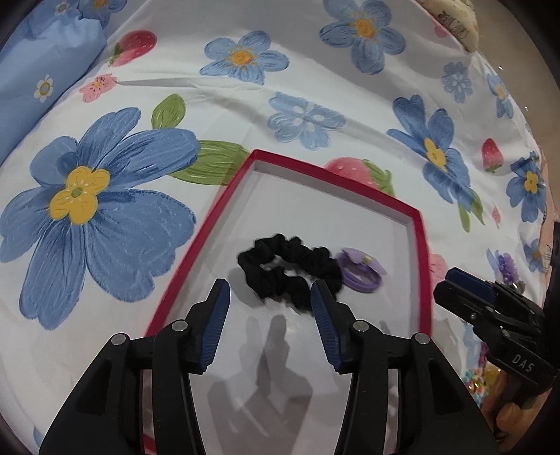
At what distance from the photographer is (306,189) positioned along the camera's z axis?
0.23m

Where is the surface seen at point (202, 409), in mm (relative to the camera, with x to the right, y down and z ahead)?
(-47, 125, 107)

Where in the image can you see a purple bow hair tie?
(360, 267)

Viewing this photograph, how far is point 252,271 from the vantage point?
150 millimetres

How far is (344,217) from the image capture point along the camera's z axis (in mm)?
223

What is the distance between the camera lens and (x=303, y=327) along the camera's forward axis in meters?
0.15

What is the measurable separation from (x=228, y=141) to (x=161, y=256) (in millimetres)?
156

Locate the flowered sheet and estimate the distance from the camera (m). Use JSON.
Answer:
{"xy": [315, 87], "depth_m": 0.300}

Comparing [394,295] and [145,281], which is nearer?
[145,281]

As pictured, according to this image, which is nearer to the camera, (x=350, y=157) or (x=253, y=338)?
(x=253, y=338)

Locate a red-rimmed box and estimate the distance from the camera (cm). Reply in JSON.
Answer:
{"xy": [224, 195], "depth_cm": 18.3}

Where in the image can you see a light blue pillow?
(42, 70)

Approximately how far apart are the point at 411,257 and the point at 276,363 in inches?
7.16

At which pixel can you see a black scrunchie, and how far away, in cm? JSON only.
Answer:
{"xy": [290, 271], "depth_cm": 17.2}

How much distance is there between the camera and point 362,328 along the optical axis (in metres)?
0.07

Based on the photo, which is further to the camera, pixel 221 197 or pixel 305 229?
pixel 305 229

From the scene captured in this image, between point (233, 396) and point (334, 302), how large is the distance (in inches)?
4.07

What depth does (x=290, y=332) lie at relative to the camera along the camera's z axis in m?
0.15

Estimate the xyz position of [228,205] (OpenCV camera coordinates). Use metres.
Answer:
(-0.039, -0.023, 0.197)

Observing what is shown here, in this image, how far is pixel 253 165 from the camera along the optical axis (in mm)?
234

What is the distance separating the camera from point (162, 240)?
16.4 cm

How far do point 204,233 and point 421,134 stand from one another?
18.09 inches
